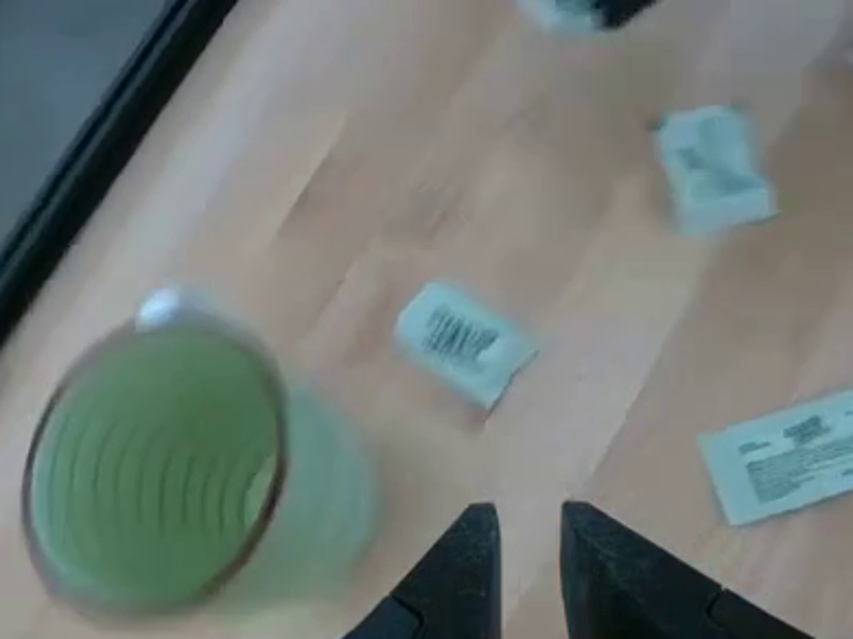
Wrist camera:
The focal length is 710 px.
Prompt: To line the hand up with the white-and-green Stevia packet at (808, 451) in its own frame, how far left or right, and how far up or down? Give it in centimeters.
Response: right 11.1cm and down 4.4cm

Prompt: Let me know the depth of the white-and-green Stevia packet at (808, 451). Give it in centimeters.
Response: about 24.4cm

